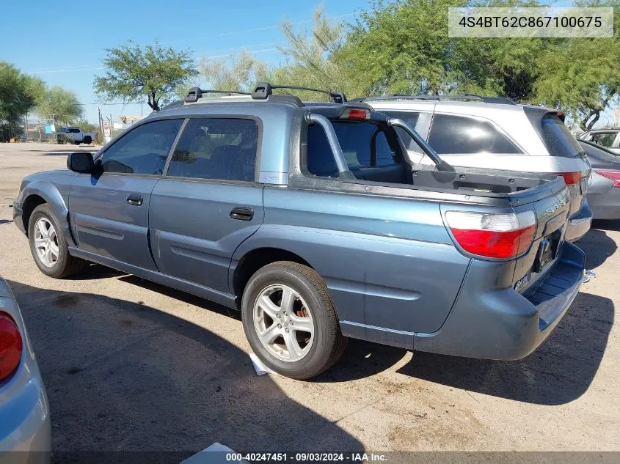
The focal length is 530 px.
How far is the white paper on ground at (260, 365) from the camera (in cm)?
366.8
